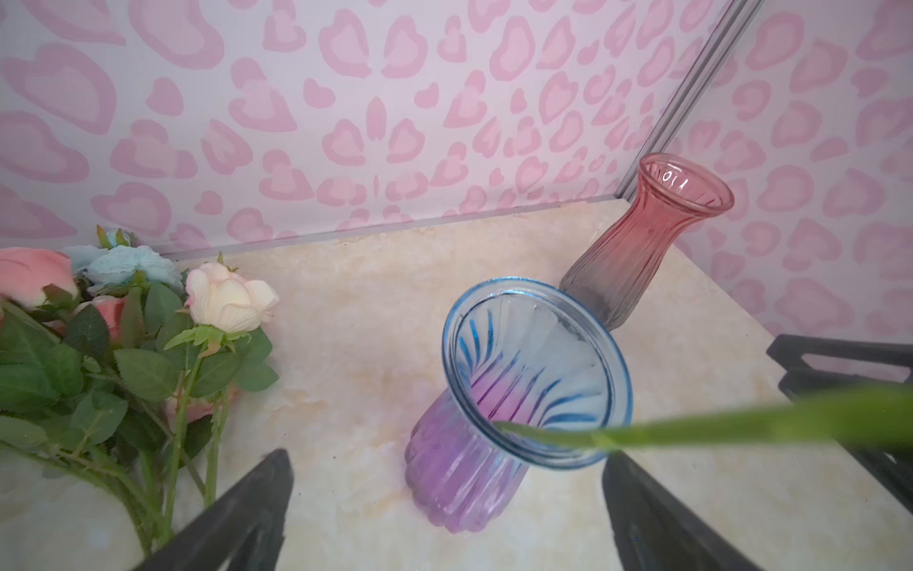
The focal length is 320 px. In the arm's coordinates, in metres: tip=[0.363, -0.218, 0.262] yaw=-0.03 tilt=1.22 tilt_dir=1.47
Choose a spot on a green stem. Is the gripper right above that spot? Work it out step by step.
Green stem: pixel (220, 415)
Spot straight below the gripper: (392, 560)
Error right in the picture ≈ -0.170 m
Error up in the picture ≈ 0.098 m
Picture right, in the arm's axes = (cos(yaw), sin(yaw)) = (cos(-0.03), sin(-0.03)) = (1.000, -0.030)
Picture up, in the arm's axes = (-sin(yaw), cos(yaw)) = (0.030, 1.000)
Move = error right · picture right + error up · picture up = -0.170 · (1.000, -0.030) + 0.098 · (0.030, 1.000) = (-0.167, 0.103) m
New position = tip + move = (0.363, -0.218) + (-0.167, 0.103) = (0.196, -0.115) m
Length of the move = √((-0.167)² + 0.103²) = 0.196 m
Lined up (within 0.02 m)? 0.196 ≥ 0.02, so no
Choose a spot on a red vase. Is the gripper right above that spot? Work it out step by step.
Red vase: pixel (629, 256)
Spot straight below the gripper: (392, 560)
Error right in the picture ≈ 0.251 m
Error up in the picture ≈ 0.256 m
Picture right, in the arm's axes = (cos(yaw), sin(yaw)) = (cos(-0.03), sin(-0.03)) = (1.000, -0.030)
Picture up, in the arm's axes = (-sin(yaw), cos(yaw)) = (0.030, 1.000)
Move = error right · picture right + error up · picture up = 0.251 · (1.000, -0.030) + 0.256 · (0.030, 1.000) = (0.259, 0.248) m
New position = tip + move = (0.363, -0.218) + (0.259, 0.248) = (0.622, 0.030) m
Length of the move = √(0.259² + 0.248²) = 0.359 m
Lined up (within 0.02 m)? 0.359 ≥ 0.02, so no
